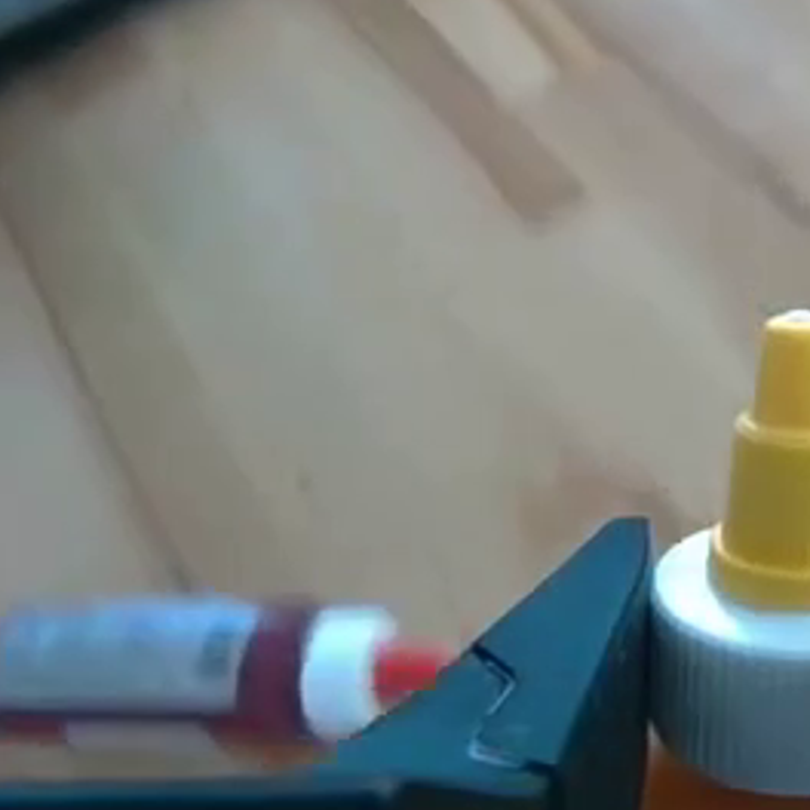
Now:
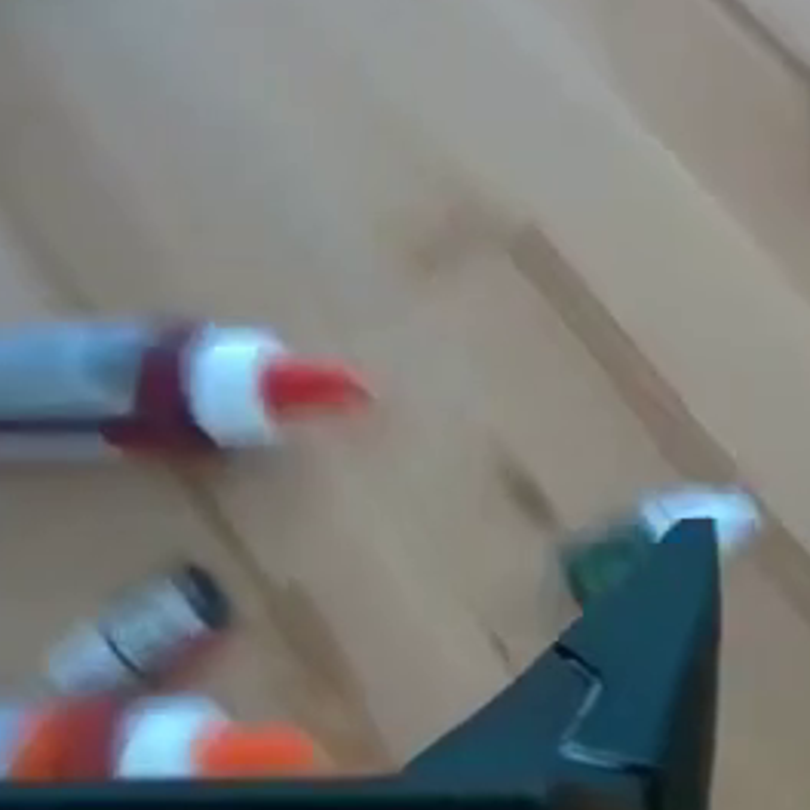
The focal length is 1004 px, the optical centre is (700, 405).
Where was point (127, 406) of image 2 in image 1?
[228, 699]
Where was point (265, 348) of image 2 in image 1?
[378, 636]
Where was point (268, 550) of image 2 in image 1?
out of view
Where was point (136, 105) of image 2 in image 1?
[249, 358]
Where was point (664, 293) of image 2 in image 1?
hidden
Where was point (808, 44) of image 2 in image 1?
out of view
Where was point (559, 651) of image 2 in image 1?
on the gripper
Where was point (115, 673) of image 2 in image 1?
out of view
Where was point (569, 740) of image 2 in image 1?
on the gripper
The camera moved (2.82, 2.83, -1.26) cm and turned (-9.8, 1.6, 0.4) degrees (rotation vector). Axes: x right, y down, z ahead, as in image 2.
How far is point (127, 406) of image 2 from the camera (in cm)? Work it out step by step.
Same point in image 1: (228, 699)
Lens distortion: small
With the camera's turn undone = (228, 699) rotated by (9.8, -1.6, -0.4) degrees = (212, 526)
Shift in y = 526 - 406 = 120 px
Pixels from centre = 526 - 405 = 121 px
Depth = (focal length * move down - pixels from centre * move ahead) / shift = (1004 * 2.83 - 121 * (-1.26)) / 120 = (2841.32 - (-152.46)) / 120 = 2993.78 / 120 = 24.9 cm
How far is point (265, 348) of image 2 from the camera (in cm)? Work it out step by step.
Same point in image 1: (378, 636)
Lens distortion: small
With the camera's turn undone = (378, 636) rotated by (9.8, -1.6, -0.4) degrees = (356, 464)
Shift in y = 464 - 348 = 116 px
Pixels from centre = 464 - 405 = 59 px
Depth = (focal length * move down - pixels from centre * move ahead) / shift = (1004 * 2.83 - 59 * (-1.26)) / 116 = (2841.32 - (-74.34)) / 116 = 2915.66 / 116 = 25.1 cm
